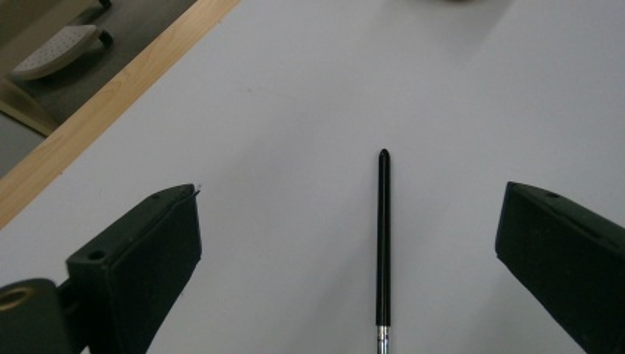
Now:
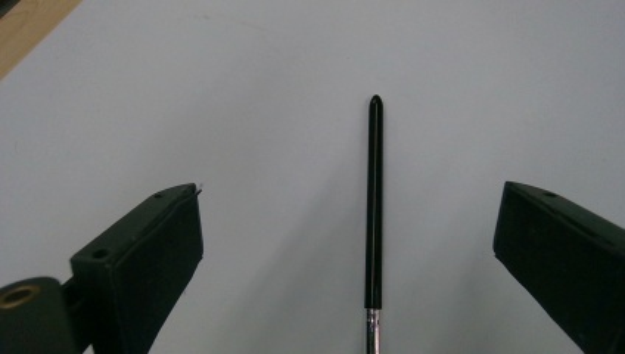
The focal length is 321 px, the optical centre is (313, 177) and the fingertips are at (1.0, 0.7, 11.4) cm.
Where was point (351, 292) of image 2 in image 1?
[364, 313]
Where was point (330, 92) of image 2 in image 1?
[346, 147]
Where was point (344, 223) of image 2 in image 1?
[357, 251]
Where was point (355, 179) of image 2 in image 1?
[367, 216]
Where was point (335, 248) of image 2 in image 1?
[350, 273]
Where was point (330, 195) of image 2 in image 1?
[346, 228]
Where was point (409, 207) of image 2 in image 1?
[413, 238]
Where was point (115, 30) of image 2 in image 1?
[178, 100]
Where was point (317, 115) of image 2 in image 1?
[335, 166]
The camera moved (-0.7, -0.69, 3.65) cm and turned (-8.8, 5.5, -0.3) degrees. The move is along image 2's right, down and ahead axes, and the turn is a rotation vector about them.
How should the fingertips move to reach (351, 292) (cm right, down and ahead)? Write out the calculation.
In image 1: (364, 313)
Lens distortion: small
Without the rotation = (364, 313) rotated by (8.8, -5.5, 0.3) degrees = (330, 257)
Disparity in y = 257 - 292 = -35 px
Pixels from centre = 257 - 177 = 80 px
Depth = (focal length * move down - pixels from centre * move ahead) / disparity = (321 * (-0.69) - 80 * 3.65) / (-35) = (-221.49 - 292) / (-35) = -513.49 / (-35) = 14.7 cm
Right of the camera = (x - centre x) * depth / focal length = (351 - 313) * 14.7 / 321 = 1.7 cm
Down from the camera = (y - centre y) * depth / focal length = (292 - 177) * 14.7 / 321 = 5.3 cm
From the fingertips = (right, down, depth) - fingertips = (1.7, 5.3, 14.7) - (1.0, 0.7, 11.4) = (0.7, 4.6, 3.3) cm
Would closing now pinch that exact spot? no
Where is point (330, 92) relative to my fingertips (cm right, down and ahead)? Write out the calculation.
In image 1: (346, 147)
Lens distortion: small
Without the rotation = (346, 147) rotated by (8.8, -5.5, 0.3) degrees = (316, 96)
Disparity in x = 316 - 330 = -14 px
Pixels from centre = 316 - 313 = 3 px
Depth = (focal length * move right - pixels from centre * move ahead) / disparity = (321 * (-0.7) - 3 * 3.65) / (-14) = (-224.7 - 10.95) / (-14) = -235.65 / (-14) = 16.8 cm
Right of the camera = (x - centre x) * depth / focal length = (330 - 313) * 16.8 / 321 = 0.9 cm
Down from the camera = (y - centre y) * depth / focal length = (92 - 177) * 16.8 / 321 = -4.4 cm
From the fingertips = (right, down, depth) - fingertips = (0.9, -4.4, 16.8) - (1.0, 0.7, 11.4) = (-0.1, -5.1, 5.4) cm
Would closing now pinch that exact spot? no
